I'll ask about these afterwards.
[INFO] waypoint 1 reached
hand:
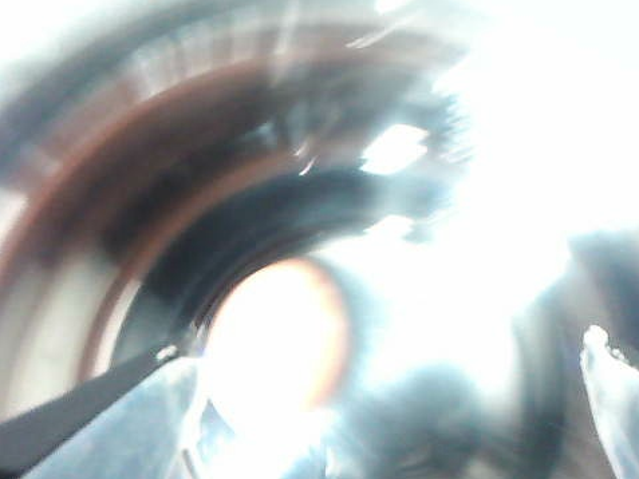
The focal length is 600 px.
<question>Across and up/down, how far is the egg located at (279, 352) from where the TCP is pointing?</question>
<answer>Left 4.9 cm; down 7.0 cm</answer>
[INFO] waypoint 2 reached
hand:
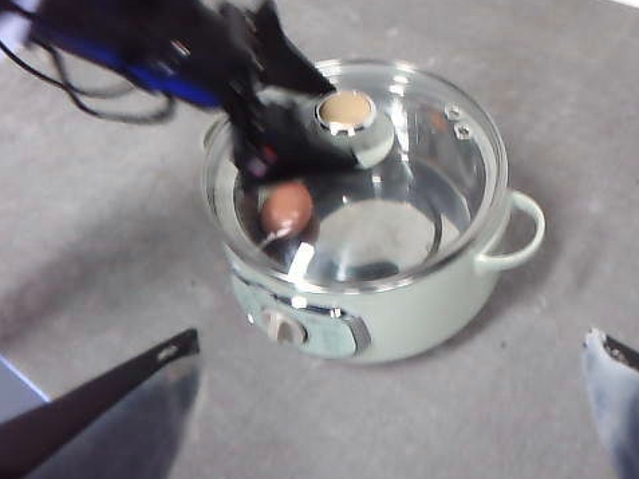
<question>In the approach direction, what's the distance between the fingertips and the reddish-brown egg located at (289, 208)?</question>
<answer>39.1 cm</answer>
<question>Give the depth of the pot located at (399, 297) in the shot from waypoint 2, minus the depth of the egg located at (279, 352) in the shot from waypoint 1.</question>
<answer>16.9 cm</answer>
